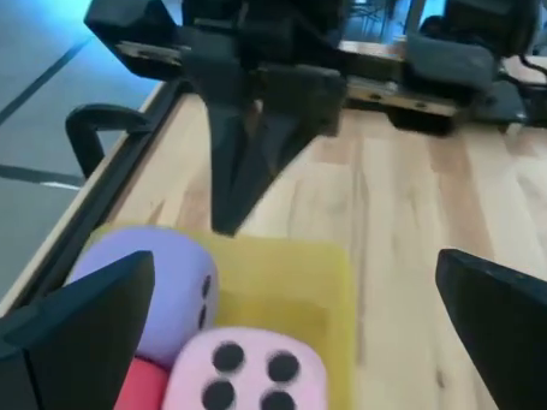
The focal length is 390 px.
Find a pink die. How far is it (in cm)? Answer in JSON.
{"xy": [245, 368], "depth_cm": 19.9}
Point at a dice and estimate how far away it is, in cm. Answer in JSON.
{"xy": [184, 299], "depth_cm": 24.1}
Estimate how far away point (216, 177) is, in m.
0.174
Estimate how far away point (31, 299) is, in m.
0.304
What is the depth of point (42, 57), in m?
2.409
